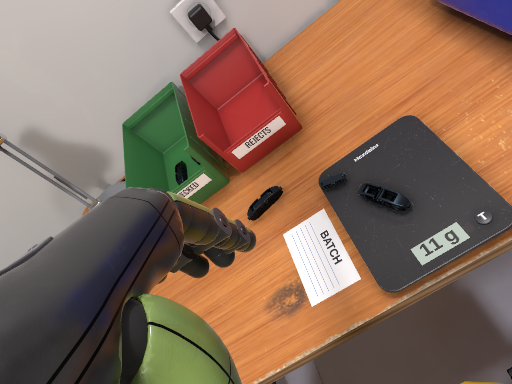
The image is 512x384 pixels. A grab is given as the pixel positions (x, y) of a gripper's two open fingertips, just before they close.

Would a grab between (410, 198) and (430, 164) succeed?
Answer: No

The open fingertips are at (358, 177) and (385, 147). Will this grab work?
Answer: No

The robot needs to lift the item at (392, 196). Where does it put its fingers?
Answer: [[376, 210], [391, 185]]

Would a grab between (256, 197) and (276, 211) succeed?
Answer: Yes

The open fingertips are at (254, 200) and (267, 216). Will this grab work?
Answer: Yes

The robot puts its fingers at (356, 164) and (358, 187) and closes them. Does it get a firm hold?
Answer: No

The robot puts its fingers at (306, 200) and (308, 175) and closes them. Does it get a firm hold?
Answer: No

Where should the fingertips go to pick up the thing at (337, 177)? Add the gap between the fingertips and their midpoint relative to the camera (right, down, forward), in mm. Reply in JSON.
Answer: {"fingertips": [[334, 170], [334, 193]], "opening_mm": 41, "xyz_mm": [116, -16, 562]}

